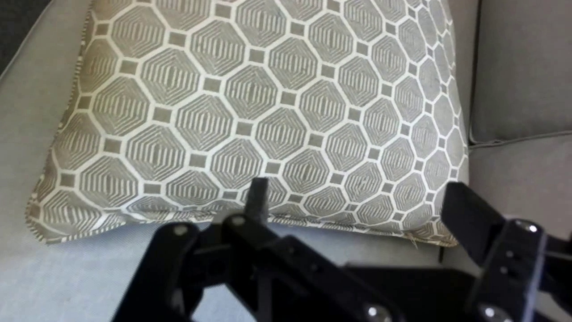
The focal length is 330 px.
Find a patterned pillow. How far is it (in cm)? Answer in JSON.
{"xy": [291, 91], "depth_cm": 29.2}
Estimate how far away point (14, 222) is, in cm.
31.6
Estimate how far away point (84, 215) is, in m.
0.268
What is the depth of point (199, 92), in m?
0.268
